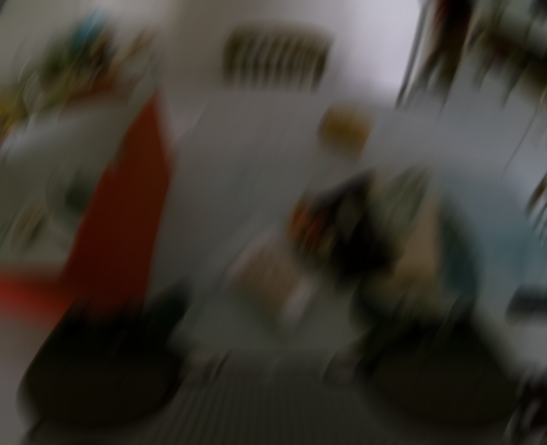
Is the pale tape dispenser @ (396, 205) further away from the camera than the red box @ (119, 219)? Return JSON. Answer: {"value": true}
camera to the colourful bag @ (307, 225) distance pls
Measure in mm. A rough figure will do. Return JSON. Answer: {"value_mm": 245}
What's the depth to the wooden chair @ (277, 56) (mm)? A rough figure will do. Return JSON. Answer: {"value_mm": 978}
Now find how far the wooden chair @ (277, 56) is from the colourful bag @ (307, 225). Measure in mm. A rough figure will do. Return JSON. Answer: {"value_mm": 1068}
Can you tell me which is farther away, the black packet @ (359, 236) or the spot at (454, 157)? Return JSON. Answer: {"value": "spot at (454, 157)"}
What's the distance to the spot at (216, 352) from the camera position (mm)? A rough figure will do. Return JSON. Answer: {"value_mm": 176}
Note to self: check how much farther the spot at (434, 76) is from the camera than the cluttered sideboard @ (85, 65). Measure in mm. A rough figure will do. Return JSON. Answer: {"value_mm": 1414}
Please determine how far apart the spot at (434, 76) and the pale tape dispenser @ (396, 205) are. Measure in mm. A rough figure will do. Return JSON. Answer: {"value_mm": 2979}
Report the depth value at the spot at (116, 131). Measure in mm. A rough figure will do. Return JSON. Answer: {"value_mm": 239}
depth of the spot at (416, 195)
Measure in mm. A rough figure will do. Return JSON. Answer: {"value_mm": 216}
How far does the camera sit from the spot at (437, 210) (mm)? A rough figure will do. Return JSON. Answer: {"value_mm": 264}
